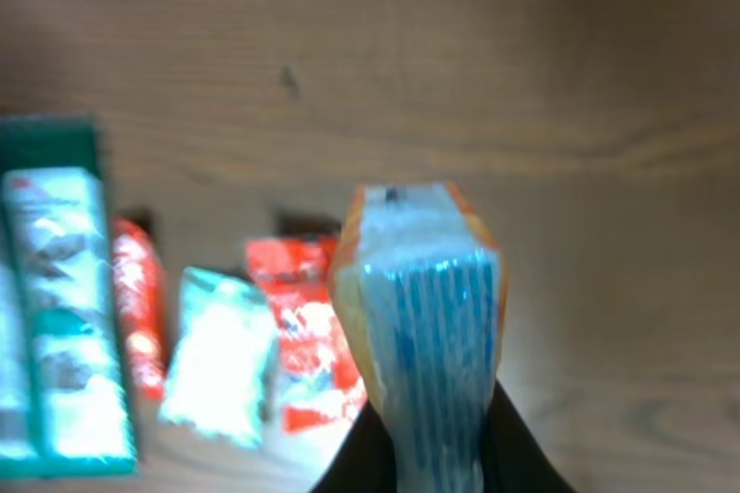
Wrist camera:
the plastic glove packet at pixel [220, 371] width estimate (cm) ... 7.1
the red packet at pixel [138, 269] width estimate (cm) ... 3.5
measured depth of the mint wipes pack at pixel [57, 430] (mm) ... 387
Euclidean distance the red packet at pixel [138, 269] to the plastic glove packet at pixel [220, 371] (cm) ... 10.9
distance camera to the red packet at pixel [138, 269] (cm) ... 37.1
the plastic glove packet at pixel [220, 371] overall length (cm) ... 13.3
